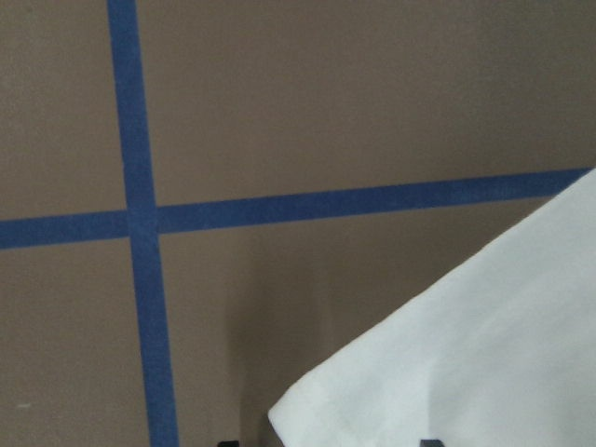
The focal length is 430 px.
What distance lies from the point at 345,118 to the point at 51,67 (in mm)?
107

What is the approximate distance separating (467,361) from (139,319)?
123 millimetres

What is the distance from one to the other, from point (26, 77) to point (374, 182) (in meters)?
0.130

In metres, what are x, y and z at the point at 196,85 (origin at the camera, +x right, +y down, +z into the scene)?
(-0.037, -0.051, 0.158)

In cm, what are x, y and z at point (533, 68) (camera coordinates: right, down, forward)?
(9.3, -6.3, 17.2)

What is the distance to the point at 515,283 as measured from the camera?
0.169 meters

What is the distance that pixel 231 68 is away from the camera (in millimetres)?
159

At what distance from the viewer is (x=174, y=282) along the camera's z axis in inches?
6.17

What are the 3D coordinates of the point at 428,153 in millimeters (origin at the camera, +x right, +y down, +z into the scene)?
(50, -28, 167)

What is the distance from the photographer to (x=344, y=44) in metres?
0.164

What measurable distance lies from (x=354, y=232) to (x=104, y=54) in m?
0.111

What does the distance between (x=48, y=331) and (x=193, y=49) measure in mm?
113

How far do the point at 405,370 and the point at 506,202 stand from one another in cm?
7.6

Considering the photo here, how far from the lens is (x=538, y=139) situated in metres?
0.172

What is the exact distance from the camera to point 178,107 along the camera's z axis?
0.516 feet

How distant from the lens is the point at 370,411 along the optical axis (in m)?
0.161

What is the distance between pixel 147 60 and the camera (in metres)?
0.156

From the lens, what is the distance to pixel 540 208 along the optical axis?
0.171 metres
